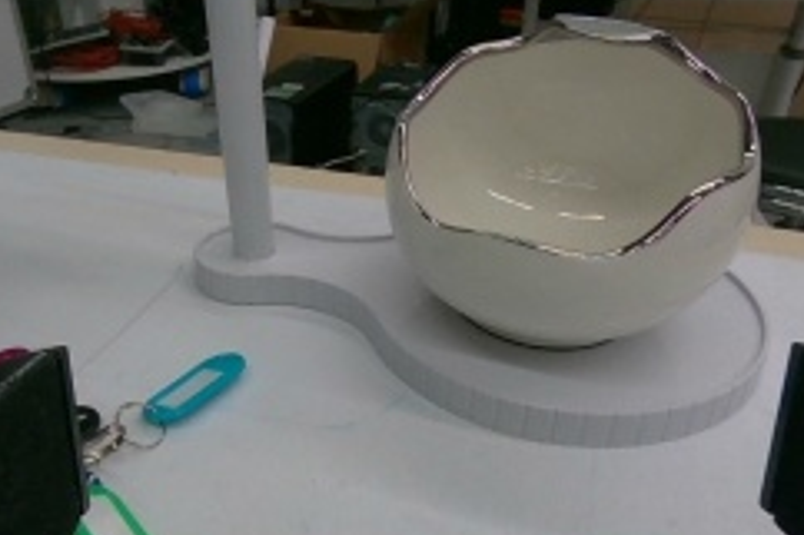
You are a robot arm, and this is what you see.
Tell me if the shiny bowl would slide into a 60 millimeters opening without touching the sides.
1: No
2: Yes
1
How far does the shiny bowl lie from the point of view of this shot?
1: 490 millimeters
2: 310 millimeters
2
